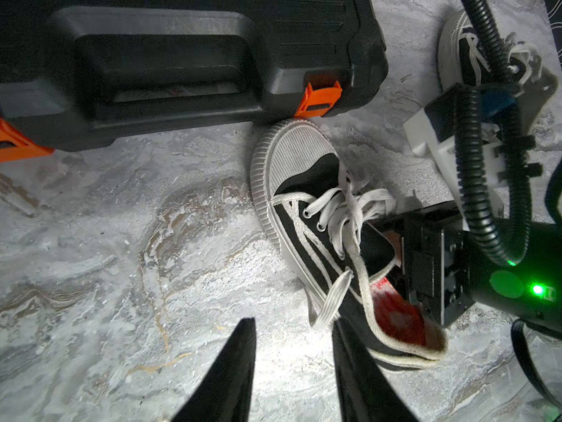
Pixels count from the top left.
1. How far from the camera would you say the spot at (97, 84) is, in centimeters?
Estimated at 16.1 cm.
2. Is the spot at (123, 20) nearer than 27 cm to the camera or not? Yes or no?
yes
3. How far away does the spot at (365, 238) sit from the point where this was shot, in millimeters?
I'd estimate 189 mm.
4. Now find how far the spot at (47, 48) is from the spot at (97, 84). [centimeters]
They're about 3.1 cm apart.
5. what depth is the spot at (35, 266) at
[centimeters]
Maybe 18.8 cm.
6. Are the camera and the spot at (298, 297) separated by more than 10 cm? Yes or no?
yes
